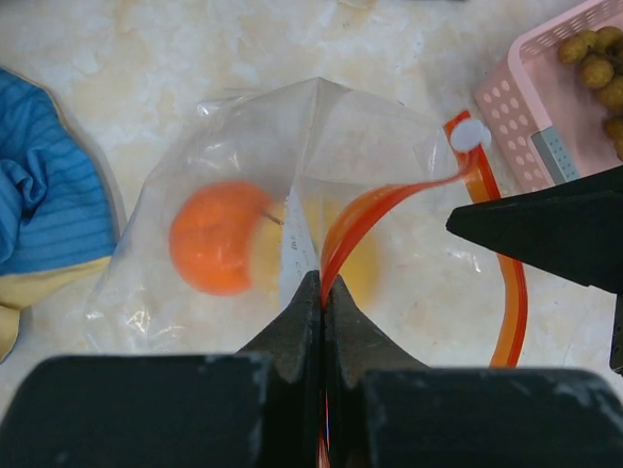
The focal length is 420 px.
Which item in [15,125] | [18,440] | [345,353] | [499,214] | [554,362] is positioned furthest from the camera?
[554,362]

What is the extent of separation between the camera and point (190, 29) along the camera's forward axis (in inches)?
13.64

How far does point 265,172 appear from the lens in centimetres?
33.0

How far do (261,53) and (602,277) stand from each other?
0.298 m

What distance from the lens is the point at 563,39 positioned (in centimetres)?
35.3

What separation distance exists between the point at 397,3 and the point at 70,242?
13.11 inches

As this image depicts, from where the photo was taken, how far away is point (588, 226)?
0.156 metres

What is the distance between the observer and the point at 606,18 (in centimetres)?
36.0

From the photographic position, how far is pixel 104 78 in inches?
13.43

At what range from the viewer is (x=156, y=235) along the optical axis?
13.47 inches

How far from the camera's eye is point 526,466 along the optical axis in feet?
0.094

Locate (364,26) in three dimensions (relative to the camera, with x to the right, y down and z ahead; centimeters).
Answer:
(4.6, -18.0, 35.7)

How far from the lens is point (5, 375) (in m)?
0.332

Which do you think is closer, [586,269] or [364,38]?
[586,269]

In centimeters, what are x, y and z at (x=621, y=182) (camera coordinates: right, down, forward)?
(11.0, -1.8, 14.3)

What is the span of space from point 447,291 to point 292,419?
1.094 ft

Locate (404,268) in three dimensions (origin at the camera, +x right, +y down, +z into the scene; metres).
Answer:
(0.080, 0.029, 0.356)

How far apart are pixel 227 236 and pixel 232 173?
0.065 meters

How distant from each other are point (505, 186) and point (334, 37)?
19.8cm

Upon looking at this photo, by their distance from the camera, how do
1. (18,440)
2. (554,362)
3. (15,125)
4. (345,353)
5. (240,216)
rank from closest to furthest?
(18,440)
(345,353)
(240,216)
(15,125)
(554,362)

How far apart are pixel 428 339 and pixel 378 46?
25.8cm

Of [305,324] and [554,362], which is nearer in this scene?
[305,324]
